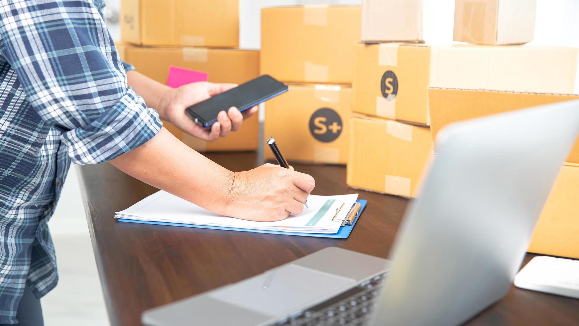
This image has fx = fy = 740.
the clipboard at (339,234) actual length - 0.292 m
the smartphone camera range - 1.131 m
